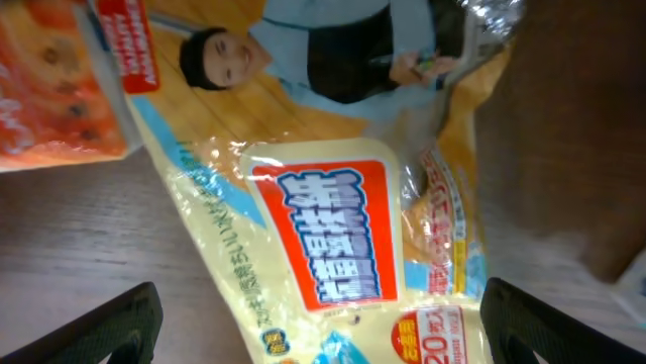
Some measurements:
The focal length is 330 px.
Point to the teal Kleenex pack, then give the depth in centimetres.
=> teal Kleenex pack not visible
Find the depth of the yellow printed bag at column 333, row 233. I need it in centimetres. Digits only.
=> 12.3
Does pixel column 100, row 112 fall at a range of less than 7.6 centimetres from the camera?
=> no
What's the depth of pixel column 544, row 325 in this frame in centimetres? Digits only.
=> 6.9
